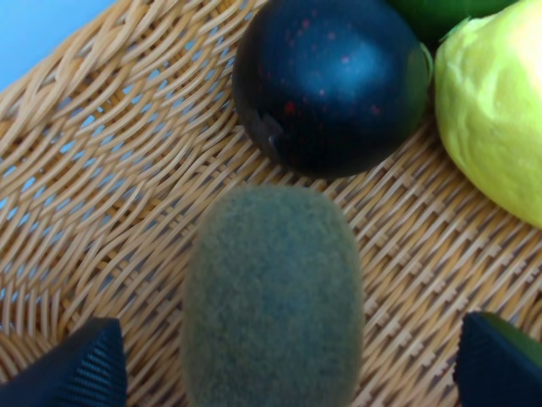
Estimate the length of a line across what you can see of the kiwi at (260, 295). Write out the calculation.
Physical span ≈ 5.0 cm
Opposite edges: (185, 295), (362, 295)
Span in the image = 362 - 185 = 177 px
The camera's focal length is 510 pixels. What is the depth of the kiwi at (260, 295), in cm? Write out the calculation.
Depth = focal length * physical span / span in the image = 510 * 5.0 / 177 = 14.4 cm
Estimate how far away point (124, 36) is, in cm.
15.0
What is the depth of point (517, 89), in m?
0.15
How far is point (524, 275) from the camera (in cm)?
18.2
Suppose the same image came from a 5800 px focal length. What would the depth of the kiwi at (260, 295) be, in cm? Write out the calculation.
Depth = focal length * physical span / span in the image = 5800 * 5.0 / 177 = 163.8 cm
